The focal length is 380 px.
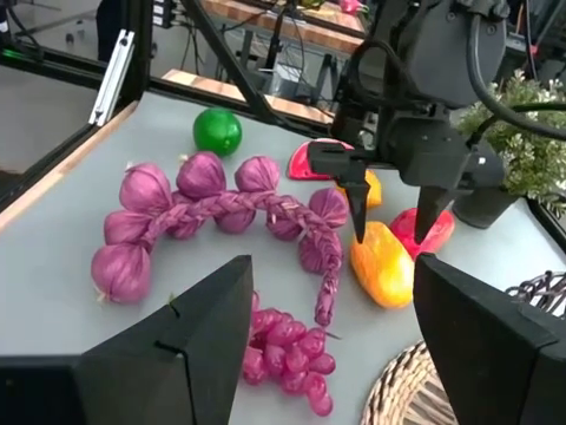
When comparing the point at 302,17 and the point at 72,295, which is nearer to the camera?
the point at 72,295

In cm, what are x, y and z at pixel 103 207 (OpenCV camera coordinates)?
(-19.2, -0.6, 42.1)

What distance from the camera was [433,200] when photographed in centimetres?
36.9

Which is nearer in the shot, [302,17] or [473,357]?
[473,357]

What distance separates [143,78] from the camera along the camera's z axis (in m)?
0.619

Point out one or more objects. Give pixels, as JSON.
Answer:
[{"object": "red fruit", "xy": [439, 230]}]

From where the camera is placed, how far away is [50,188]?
425 mm

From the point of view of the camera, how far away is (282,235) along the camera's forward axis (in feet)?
1.421

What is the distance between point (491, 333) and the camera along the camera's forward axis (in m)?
0.068

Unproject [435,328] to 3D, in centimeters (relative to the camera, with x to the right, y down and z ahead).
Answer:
(3.7, 2.8, 9.0)

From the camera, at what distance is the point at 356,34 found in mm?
1385

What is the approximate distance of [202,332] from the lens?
2.62 inches

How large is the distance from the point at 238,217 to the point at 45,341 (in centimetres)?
19.8

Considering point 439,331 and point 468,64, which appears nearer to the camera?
point 439,331

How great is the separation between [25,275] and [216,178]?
0.181 meters

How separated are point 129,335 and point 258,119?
0.637 m

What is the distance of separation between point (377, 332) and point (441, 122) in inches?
8.04

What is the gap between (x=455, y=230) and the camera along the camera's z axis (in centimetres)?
55.0
